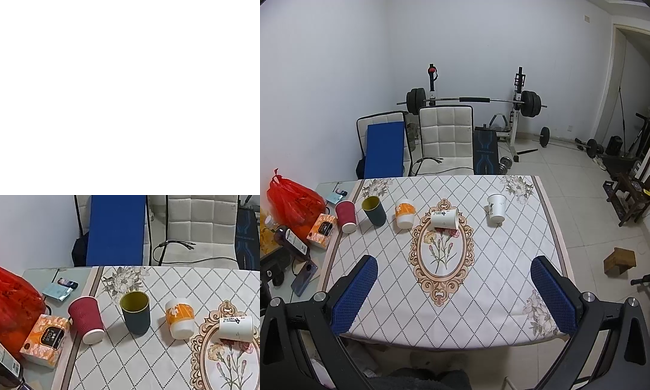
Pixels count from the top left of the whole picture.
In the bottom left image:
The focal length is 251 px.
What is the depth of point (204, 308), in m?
0.73
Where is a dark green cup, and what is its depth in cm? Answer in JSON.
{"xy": [135, 314], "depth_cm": 61.0}
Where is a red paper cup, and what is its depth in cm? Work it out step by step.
Location: (86, 320)
Opposite edges: (80, 297), (93, 344)
Apparent span = sqrt((93 - 80)**2 + (344 - 297)**2) = 49 px
Physical span ~ 13.5 cm
Depth = focal length * physical span / apparent span = 251 * 13.5 / 49 = 69.2 cm
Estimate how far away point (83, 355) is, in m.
0.66
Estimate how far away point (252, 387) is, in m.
0.57
